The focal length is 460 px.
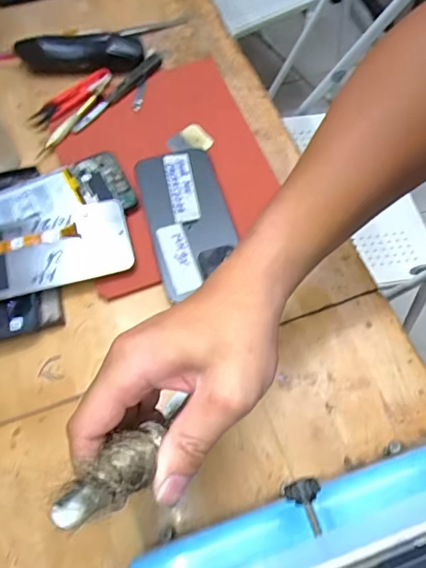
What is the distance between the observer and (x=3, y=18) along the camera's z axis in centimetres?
53.5

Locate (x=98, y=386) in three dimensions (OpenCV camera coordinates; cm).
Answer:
(-5.6, 5.0, 22.6)

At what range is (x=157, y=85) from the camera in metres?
0.499

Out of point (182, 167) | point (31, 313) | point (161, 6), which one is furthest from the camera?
point (161, 6)

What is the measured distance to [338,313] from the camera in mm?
409

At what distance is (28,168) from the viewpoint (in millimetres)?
449

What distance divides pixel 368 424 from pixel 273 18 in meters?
0.916

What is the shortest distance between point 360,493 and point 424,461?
0.151 ft

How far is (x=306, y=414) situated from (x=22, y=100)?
43.1 cm

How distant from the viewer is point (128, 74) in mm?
505

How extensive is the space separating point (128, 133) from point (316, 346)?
0.289m

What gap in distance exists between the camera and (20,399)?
1.223 feet

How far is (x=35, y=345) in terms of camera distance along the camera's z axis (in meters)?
0.391

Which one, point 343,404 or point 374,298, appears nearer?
point 343,404

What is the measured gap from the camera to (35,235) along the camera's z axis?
0.406 m

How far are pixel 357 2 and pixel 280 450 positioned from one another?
1444mm

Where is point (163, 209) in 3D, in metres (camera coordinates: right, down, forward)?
(-0.047, -0.070, 0.432)

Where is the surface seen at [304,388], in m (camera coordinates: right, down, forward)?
(0.076, 0.086, 0.380)

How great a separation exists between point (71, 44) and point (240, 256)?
1.242ft

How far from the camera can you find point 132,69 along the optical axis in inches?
19.85

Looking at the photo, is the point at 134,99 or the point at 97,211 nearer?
the point at 97,211

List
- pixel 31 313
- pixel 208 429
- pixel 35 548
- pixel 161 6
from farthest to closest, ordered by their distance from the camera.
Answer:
1. pixel 161 6
2. pixel 31 313
3. pixel 35 548
4. pixel 208 429

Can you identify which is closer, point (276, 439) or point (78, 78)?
point (276, 439)
